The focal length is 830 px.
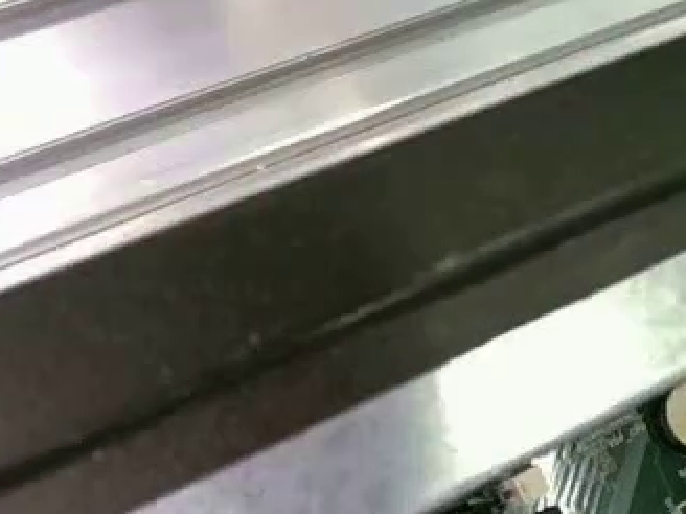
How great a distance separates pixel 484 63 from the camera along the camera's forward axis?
0.790ft

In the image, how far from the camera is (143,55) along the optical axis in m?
0.23

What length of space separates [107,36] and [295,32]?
0.05m

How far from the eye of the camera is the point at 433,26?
0.24m

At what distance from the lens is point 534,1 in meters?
0.25

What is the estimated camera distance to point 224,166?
221mm

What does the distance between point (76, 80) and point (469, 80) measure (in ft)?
0.35

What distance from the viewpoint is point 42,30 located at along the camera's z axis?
0.732 feet

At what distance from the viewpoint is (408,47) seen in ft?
0.78

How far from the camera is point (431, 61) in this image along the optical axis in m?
0.24

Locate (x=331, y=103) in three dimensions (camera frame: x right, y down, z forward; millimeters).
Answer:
(-3, -41, 230)

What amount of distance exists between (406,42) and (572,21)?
52mm

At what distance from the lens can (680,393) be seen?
19.8cm

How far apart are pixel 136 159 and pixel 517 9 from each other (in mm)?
118

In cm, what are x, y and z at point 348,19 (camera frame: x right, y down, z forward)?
(0.2, -6.6, 23.9)

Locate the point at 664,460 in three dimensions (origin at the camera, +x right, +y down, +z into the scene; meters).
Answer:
(0.080, 0.051, 0.200)
